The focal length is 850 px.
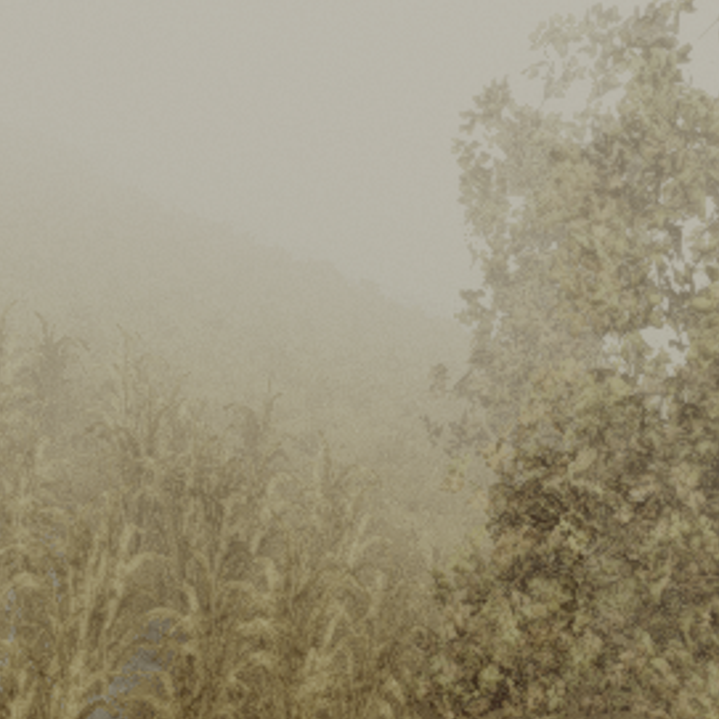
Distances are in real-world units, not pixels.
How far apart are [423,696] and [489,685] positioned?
115cm

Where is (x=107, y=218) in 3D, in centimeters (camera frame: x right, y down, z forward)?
(-767, -398, 2780)

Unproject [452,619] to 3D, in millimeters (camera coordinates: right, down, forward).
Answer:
(703, 1957, 6103)

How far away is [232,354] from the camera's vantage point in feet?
51.7

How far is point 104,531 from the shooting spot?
598 cm

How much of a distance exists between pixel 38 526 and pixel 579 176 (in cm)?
572

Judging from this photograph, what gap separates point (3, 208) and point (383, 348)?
1381 cm

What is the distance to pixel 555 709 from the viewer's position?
592 centimetres

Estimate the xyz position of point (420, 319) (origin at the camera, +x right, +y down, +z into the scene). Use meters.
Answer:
(1.60, -0.84, 22.54)

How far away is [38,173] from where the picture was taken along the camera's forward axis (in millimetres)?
34273

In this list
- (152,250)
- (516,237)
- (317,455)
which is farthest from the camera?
(152,250)

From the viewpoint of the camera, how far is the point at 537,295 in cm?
1101

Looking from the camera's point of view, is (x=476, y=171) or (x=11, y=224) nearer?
(x=476, y=171)

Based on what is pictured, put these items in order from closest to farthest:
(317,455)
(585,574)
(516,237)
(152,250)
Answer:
(585,574), (516,237), (317,455), (152,250)

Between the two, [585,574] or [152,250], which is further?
[152,250]

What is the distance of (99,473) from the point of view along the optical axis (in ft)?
31.3

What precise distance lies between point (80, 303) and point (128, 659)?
11.0 meters

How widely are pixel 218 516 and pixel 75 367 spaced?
7.25 m

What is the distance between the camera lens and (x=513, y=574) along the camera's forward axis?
569 cm

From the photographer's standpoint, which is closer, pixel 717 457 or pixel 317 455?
pixel 717 457

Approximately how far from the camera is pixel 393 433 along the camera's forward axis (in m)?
12.7

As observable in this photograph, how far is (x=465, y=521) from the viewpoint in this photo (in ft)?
35.8
